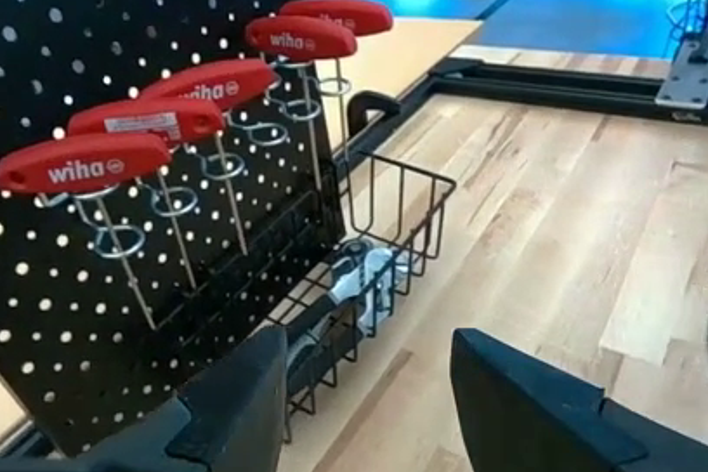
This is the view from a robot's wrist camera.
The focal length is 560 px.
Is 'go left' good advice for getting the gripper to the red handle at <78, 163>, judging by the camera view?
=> Yes
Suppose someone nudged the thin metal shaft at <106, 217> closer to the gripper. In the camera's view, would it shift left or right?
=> Right
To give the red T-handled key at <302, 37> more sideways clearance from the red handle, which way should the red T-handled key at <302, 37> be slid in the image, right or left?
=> Right
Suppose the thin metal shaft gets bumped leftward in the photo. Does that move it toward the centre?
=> No
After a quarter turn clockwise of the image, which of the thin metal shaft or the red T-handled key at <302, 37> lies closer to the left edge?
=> The thin metal shaft
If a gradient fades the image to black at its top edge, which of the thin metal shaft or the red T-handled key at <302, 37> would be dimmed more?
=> The red T-handled key
